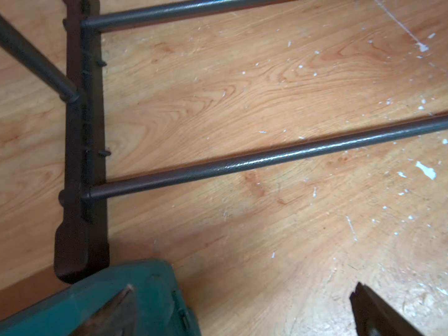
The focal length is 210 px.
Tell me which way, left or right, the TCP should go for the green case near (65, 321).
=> left
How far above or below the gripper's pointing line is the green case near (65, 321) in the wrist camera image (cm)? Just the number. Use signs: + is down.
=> 4
